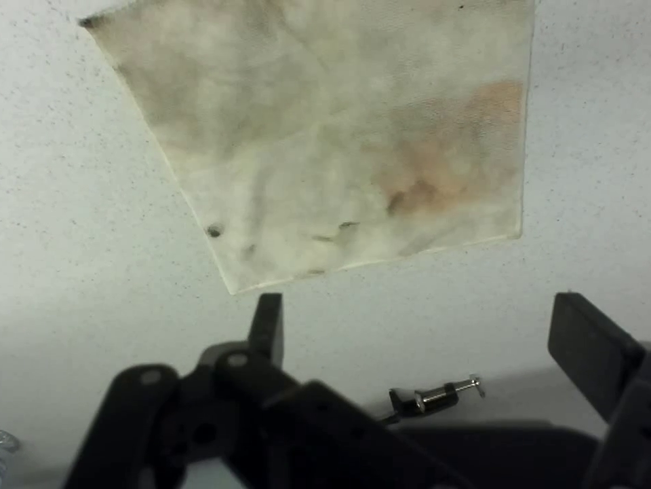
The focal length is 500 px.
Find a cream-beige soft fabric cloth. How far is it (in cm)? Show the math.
Location: (333, 107)
Endpoints: (161, 146), (523, 146)
Size in the image = 523 - 161 = 362 px
Real size: about 29.6 cm
Distance = focal length * real size / size in the image = 500 * 29.6 / 362 = 40.9 cm
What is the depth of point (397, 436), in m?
0.084
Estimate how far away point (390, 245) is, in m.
0.481
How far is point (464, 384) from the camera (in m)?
0.654
